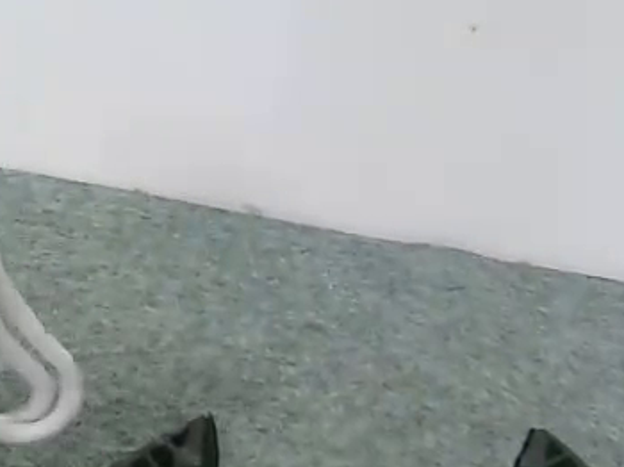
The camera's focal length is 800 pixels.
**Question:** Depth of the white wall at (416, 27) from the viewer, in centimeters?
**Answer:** 40.5 centimeters

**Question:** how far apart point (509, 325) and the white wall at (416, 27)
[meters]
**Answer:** 0.154 meters

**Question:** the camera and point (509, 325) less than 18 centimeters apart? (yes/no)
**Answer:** No

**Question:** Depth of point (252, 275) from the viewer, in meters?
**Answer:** 0.400 meters

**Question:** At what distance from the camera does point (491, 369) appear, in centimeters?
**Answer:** 36.9 centimeters

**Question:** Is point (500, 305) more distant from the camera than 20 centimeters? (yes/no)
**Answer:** Yes

